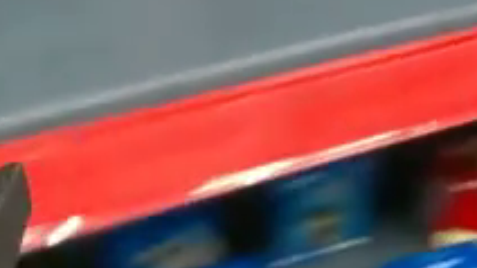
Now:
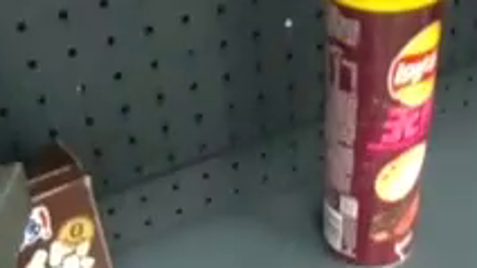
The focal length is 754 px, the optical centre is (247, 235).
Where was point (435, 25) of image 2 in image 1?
out of view
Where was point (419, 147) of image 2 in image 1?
out of view
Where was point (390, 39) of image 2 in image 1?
out of view
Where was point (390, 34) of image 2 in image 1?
out of view
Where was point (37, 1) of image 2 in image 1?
out of view
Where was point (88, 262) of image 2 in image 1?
out of view
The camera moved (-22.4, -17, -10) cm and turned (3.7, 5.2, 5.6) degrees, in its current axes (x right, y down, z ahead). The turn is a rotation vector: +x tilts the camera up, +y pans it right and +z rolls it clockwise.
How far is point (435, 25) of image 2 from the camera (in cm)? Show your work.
In image 1: out of view, so can't triangulate
Estimated depth: about 40.5 cm
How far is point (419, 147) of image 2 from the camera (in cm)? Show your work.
In image 1: out of view, so can't triangulate
Estimated depth: about 46.4 cm
